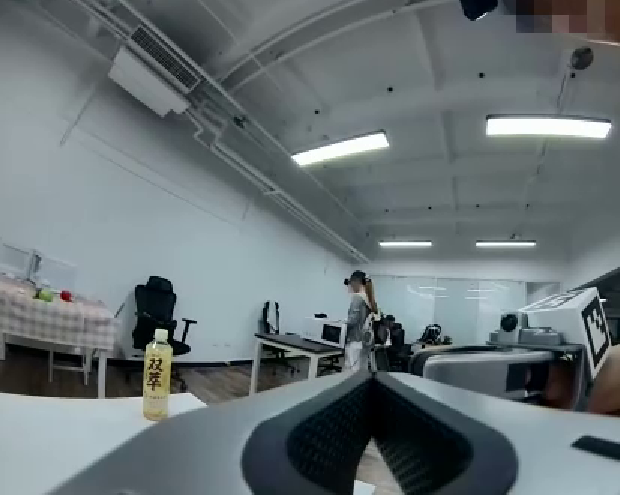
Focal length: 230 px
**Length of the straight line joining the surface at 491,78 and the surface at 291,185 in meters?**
That's roughly 3.46 metres.

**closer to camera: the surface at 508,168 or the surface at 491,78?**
The surface at 491,78 is closer.

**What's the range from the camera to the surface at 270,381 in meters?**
The camera is 2.97 metres from the surface at 270,381.

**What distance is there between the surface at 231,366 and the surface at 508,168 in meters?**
Roughly 5.60 metres.

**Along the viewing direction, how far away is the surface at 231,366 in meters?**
Roughly 3.43 metres from the viewpoint.

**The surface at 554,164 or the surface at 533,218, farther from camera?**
The farther one is the surface at 533,218.

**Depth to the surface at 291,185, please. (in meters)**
Roughly 4.22 metres from the viewpoint.

